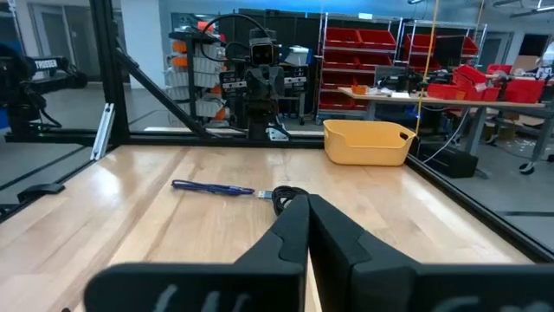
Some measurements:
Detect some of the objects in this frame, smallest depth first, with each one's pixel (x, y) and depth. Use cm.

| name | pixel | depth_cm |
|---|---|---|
| wooden desk | [124, 207] | 43.6 |
| yellow plastic bin | [346, 142] | 62.6 |
| wooden desk | [382, 99] | 243.9 |
| red plastic bin | [472, 94] | 247.8 |
| red plastic bin | [520, 91] | 250.3 |
| red plastic bin | [466, 75] | 252.9 |
| red plastic bin | [434, 90] | 256.3 |
| red plastic bin | [492, 68] | 343.3 |
| red plastic bin | [469, 48] | 413.1 |
| red plastic bin | [335, 36] | 414.6 |
| red plastic bin | [381, 40] | 417.4 |
| red plastic bin | [421, 42] | 425.9 |
| red plastic bin | [367, 61] | 427.1 |
| red plastic bin | [335, 61] | 427.3 |
| red plastic bin | [416, 62] | 434.0 |
| red plastic bin | [330, 81] | 435.8 |
| red plastic bin | [327, 100] | 447.5 |
| metal shelving rack | [481, 29] | 456.2 |

